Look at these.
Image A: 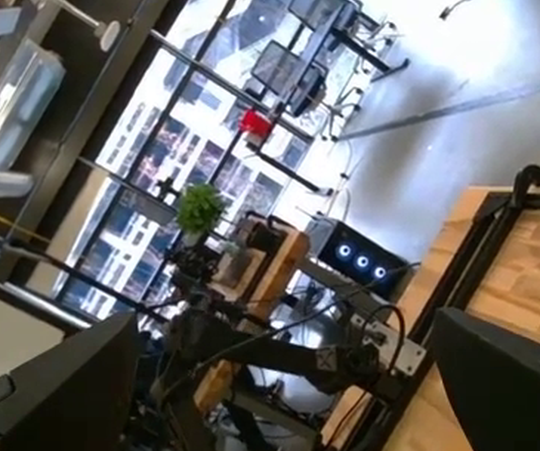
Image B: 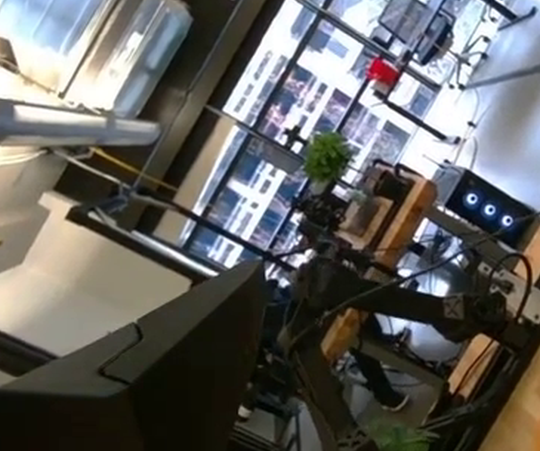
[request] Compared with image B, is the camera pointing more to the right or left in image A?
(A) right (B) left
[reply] A
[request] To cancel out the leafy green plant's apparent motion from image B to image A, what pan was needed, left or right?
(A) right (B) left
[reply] B
